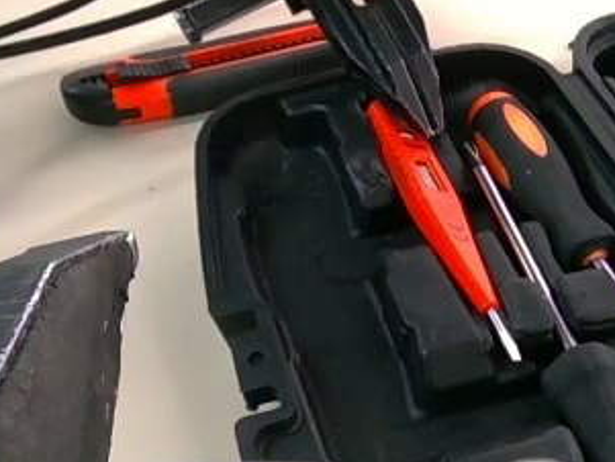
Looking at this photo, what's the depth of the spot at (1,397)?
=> 64 mm
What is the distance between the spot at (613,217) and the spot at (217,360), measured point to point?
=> 135 mm
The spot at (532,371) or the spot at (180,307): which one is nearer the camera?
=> The spot at (532,371)
